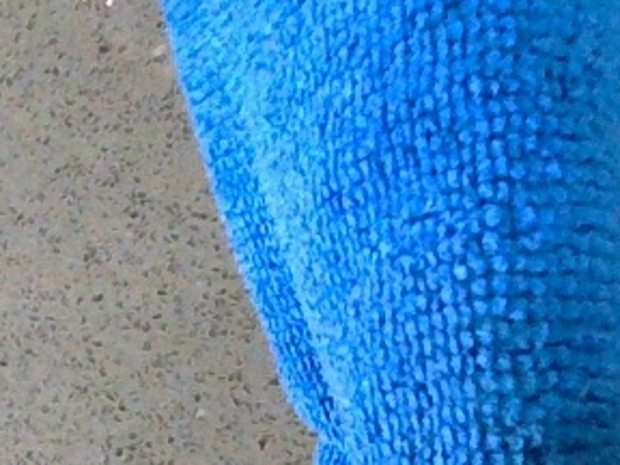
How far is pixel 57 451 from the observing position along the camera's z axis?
290 mm

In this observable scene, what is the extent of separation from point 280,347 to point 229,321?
7.33 inches

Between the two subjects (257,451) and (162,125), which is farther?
(162,125)

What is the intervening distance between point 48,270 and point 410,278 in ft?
0.84

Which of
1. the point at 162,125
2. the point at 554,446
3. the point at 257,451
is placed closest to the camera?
the point at 554,446

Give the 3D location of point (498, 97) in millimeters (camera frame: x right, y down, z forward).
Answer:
(15, -11, 70)

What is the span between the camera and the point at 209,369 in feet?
0.92

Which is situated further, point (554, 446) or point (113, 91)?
point (113, 91)

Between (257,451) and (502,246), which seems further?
(257,451)

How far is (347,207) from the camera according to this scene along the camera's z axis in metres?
0.08

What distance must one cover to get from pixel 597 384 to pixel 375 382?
0.059 feet

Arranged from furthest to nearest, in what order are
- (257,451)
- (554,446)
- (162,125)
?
(162,125), (257,451), (554,446)

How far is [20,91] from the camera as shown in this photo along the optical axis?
0.32 meters

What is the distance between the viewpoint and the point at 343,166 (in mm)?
77

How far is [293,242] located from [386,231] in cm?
1.4

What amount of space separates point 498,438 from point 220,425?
0.22 metres

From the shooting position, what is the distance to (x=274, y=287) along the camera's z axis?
0.314ft

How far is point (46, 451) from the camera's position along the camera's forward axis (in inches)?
11.46

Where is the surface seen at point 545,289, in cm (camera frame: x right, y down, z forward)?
(1.8, 0.4, 6.5)

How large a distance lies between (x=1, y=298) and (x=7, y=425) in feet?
0.14

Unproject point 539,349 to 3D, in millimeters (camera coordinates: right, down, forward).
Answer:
(18, 9, 65)

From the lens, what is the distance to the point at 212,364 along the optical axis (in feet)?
0.92

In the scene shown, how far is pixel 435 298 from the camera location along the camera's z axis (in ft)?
0.22
